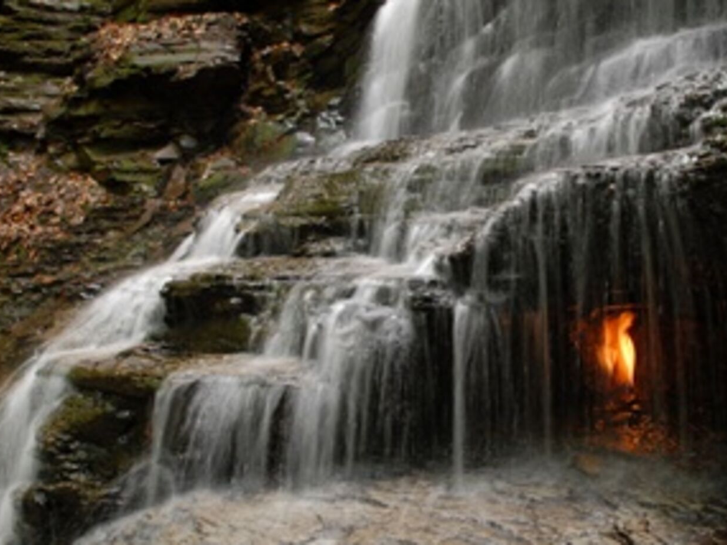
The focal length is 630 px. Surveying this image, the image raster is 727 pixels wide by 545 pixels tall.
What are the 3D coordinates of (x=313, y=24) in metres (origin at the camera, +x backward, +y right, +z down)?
(-13.54, -1.03, -5.27)

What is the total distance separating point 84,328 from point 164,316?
179 cm

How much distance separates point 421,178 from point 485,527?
13.6 feet

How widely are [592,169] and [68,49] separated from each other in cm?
1305

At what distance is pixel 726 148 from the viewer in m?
4.09

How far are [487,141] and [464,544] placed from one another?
4791mm

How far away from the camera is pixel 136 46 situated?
13.0 meters

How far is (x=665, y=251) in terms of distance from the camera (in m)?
4.36

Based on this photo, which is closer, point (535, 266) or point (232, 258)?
point (535, 266)

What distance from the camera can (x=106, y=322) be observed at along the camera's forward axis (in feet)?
26.6

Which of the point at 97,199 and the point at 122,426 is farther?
the point at 97,199

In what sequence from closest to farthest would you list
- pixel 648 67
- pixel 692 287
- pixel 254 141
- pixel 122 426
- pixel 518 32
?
pixel 692 287, pixel 122 426, pixel 648 67, pixel 518 32, pixel 254 141

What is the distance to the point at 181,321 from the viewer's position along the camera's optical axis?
676cm

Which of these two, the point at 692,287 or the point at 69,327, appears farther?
the point at 69,327

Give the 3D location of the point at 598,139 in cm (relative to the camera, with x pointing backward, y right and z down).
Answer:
(-602, 235, -134)

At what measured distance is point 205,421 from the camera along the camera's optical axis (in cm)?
537

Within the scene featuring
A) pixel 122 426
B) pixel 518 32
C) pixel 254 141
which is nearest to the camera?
pixel 122 426

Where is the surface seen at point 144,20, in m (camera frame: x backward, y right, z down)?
(-13.96, -4.56, -5.34)

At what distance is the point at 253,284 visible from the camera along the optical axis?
6.33 m

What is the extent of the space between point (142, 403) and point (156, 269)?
3887 millimetres

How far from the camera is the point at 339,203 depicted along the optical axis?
7526mm

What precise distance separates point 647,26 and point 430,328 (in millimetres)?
6189

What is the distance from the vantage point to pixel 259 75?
1348cm
